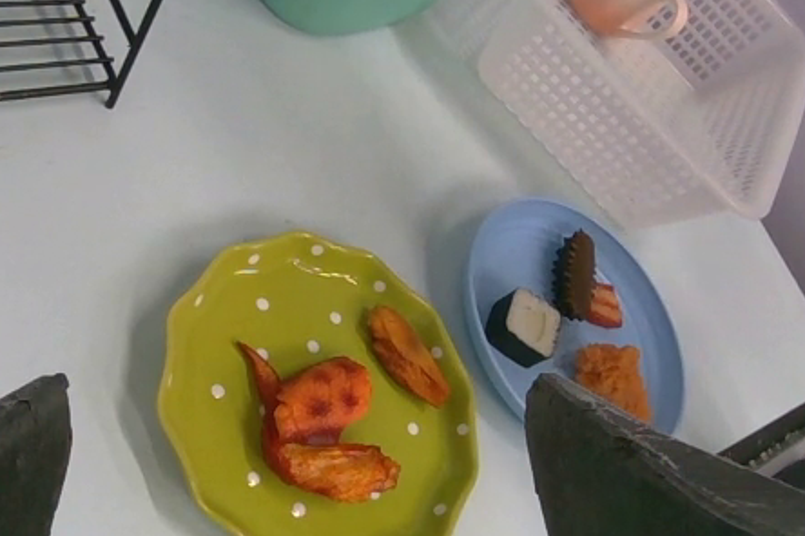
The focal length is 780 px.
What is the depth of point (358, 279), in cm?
47.5
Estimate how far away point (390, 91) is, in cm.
58.3
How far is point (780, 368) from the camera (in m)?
0.690
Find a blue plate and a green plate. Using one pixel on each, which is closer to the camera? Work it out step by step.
Blue plate: pixel (521, 236), depth ≈ 56.9 cm
Green plate: pixel (285, 294), depth ≈ 44.9 cm
Compare the depths: 44.9 < 56.9
Closer to the camera: green plate
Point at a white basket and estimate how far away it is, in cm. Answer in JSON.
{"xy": [617, 125], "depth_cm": 56.2}
